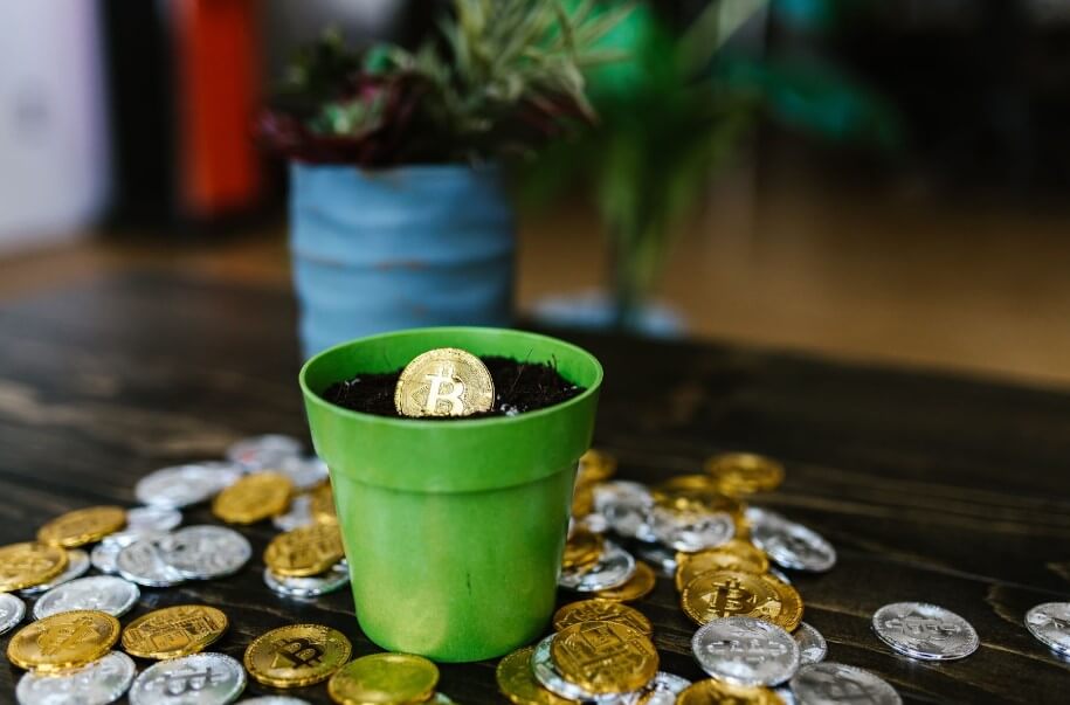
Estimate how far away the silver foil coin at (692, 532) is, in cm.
54.6
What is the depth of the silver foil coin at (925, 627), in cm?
45.0
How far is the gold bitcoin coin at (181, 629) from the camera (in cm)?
43.8
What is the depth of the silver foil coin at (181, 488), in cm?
60.7
